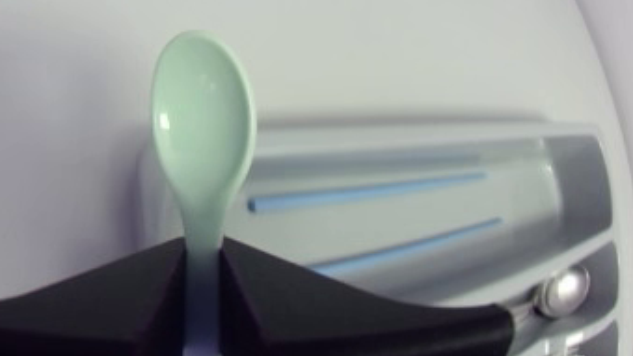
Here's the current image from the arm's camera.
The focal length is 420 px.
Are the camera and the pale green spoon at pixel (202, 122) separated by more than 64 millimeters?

yes

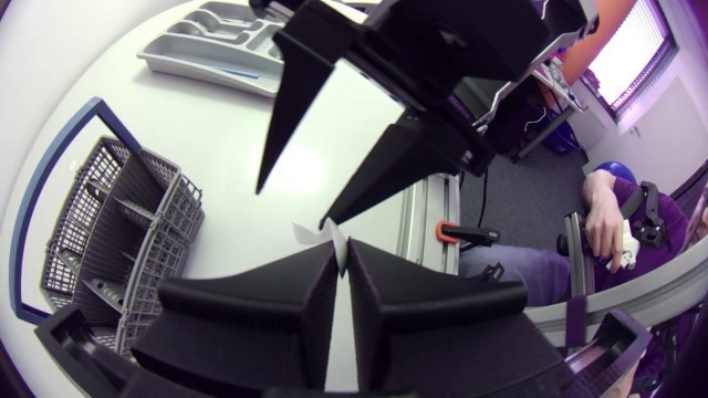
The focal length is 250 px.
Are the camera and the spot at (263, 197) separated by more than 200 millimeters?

yes

